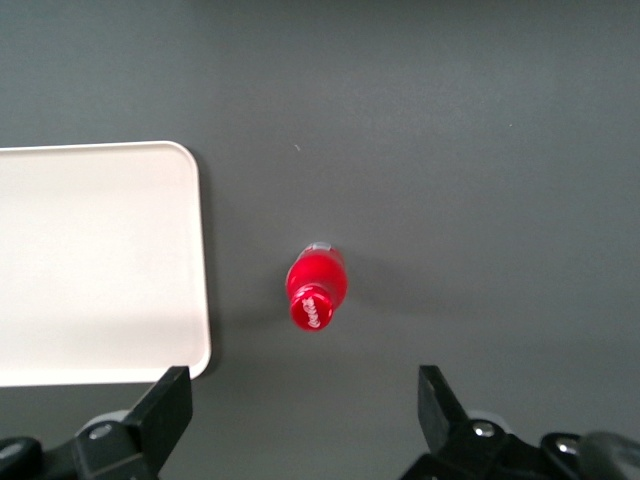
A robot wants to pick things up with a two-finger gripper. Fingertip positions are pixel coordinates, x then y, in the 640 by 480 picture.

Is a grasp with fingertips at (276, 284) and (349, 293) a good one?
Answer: Yes

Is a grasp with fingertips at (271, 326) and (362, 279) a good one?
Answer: Yes

